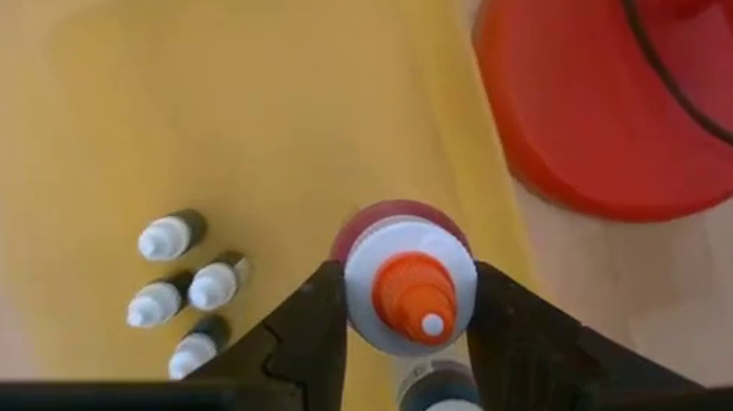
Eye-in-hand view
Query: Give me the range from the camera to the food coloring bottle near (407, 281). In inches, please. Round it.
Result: 4
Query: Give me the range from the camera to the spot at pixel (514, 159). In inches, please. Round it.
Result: 9
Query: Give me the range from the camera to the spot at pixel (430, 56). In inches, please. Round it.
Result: 9
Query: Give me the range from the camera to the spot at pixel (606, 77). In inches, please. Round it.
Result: 8
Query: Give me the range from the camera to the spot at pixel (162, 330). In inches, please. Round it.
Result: 9
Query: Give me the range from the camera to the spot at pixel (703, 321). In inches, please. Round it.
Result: 10
